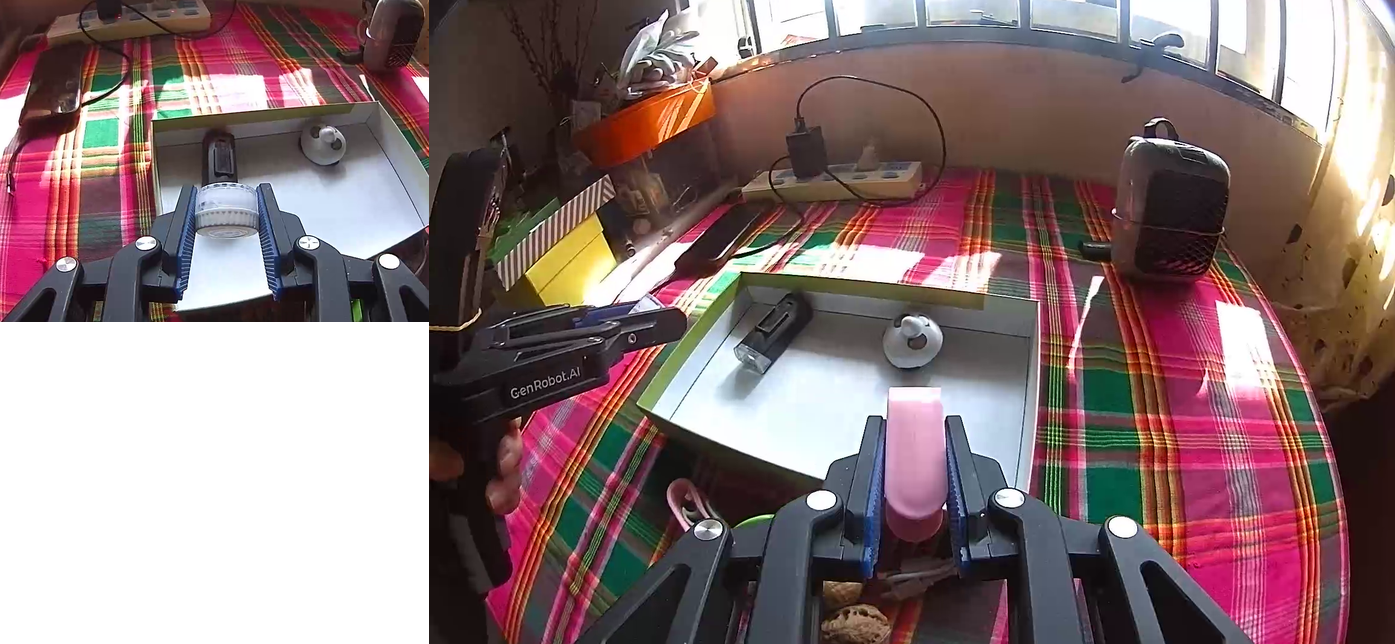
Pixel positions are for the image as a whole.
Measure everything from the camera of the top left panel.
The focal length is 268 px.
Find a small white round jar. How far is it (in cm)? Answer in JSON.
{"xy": [224, 210], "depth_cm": 10.2}
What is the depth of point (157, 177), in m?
0.191
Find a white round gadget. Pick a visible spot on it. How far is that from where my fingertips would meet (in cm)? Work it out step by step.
Where the fingertips would meet: at (224, 193), depth: about 13.1 cm
White round gadget: at (322, 144), depth: about 23.4 cm
Forward = object depth - fingertip depth = 23.4 - 13.1 = 10.3 cm
Right of the fingertips: about 9.0 cm
Down from the fingertips: about -1.6 cm
Straight-line distance = sqrt(forward^2 + right^2 + down^2) = sqrt(10.3^2 + 9.0^2 + (-1.6)^2) = 13.8 cm
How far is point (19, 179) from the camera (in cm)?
19.2
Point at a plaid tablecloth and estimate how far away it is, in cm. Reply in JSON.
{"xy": [60, 176], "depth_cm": 20.3}
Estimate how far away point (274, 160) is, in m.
0.240
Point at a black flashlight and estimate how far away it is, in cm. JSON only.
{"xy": [219, 161], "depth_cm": 20.6}
